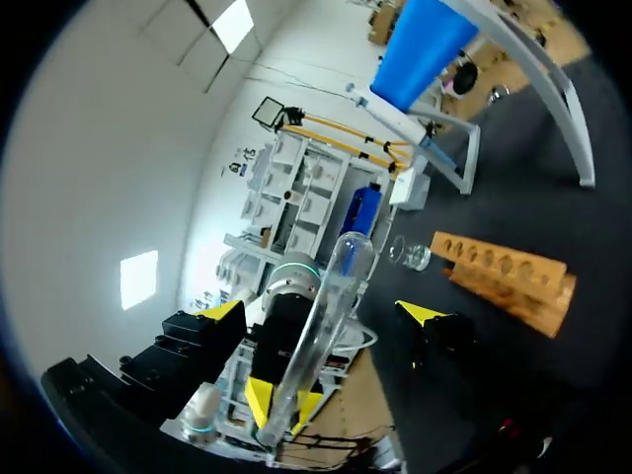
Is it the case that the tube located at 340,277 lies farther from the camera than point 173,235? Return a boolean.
false
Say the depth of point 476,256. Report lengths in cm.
about 20.8 cm
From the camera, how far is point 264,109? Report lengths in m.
about 1.540 m
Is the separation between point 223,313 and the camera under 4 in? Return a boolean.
true
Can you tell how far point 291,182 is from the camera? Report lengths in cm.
about 186.9 cm
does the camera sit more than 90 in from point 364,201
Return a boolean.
false
